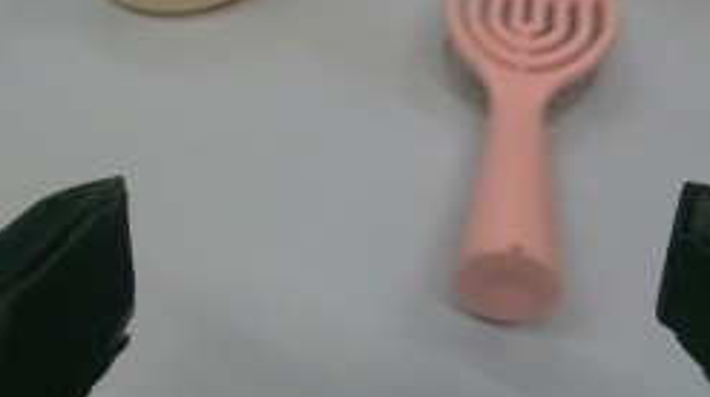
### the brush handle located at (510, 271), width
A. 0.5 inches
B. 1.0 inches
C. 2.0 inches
B

